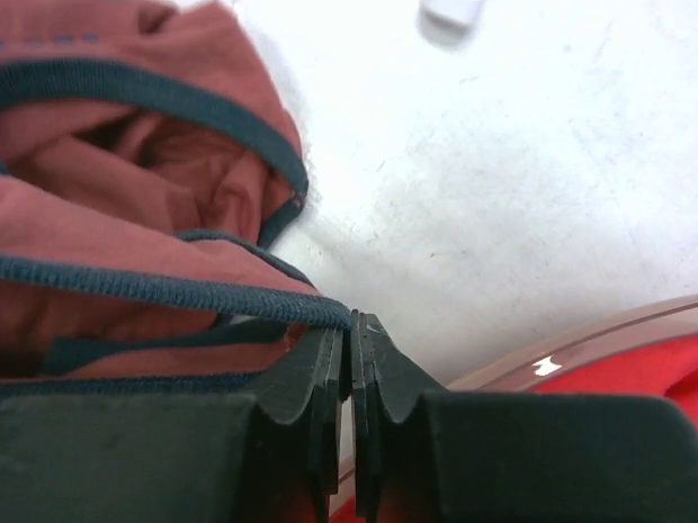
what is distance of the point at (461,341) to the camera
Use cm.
25 centimetres
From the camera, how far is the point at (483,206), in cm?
25 centimetres
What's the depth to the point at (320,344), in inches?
4 inches
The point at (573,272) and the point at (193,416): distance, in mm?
269 millimetres
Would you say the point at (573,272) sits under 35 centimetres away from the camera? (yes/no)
Yes
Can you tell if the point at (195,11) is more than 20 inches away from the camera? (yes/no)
No
